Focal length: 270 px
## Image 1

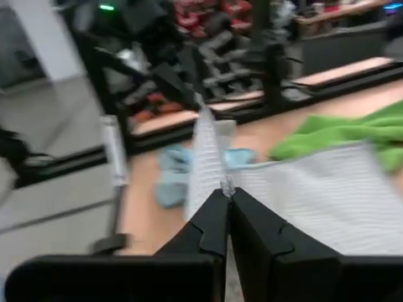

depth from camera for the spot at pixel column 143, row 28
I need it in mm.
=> 319 mm
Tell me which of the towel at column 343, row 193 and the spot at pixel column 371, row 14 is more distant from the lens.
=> the spot at pixel column 371, row 14
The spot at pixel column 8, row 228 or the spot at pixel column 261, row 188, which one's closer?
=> the spot at pixel column 261, row 188
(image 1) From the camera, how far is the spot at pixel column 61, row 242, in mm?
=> 1691 mm
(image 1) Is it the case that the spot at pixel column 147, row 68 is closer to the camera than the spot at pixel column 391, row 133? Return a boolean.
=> true
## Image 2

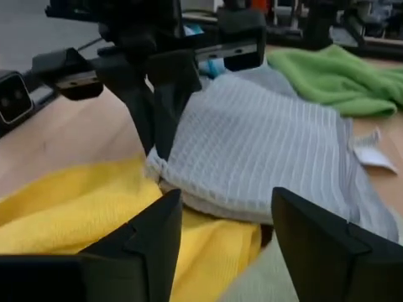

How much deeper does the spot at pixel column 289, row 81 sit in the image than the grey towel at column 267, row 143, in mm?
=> 134 mm
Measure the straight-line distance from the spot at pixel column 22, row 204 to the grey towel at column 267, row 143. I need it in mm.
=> 197 mm
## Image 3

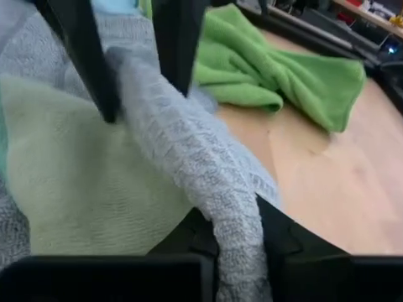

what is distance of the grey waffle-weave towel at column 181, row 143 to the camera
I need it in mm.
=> 93 mm
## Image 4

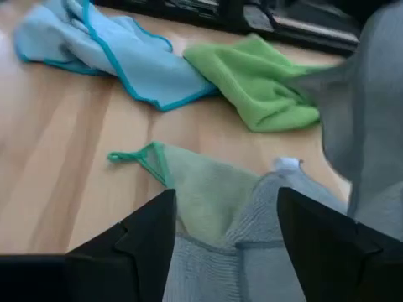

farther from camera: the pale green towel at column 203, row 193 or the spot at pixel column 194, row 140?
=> the spot at pixel column 194, row 140
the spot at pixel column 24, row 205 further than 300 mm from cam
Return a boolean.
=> false
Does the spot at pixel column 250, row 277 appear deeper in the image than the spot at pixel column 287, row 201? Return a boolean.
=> true
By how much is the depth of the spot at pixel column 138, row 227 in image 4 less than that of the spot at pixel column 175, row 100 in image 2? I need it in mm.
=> 150 mm
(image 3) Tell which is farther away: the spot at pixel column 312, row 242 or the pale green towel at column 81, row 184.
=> the pale green towel at column 81, row 184
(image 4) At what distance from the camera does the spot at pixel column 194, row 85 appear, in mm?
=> 317 mm
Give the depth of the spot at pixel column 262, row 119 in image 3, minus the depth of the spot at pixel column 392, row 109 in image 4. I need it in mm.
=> 170 mm
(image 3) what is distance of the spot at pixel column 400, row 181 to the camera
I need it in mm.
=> 320 mm
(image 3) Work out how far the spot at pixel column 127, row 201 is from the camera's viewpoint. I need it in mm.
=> 131 mm
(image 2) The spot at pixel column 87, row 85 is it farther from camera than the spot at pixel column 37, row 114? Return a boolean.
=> false
